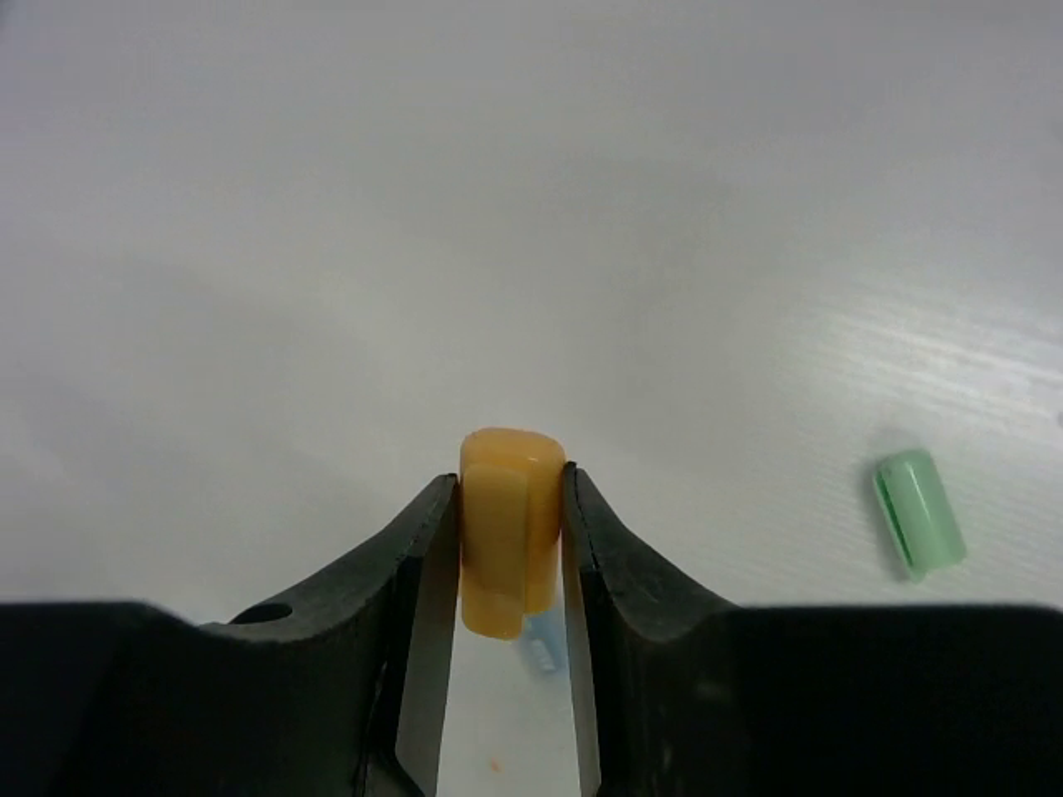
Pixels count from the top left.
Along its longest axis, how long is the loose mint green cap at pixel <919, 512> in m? 0.041 metres.
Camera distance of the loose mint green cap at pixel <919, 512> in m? 0.219 metres.
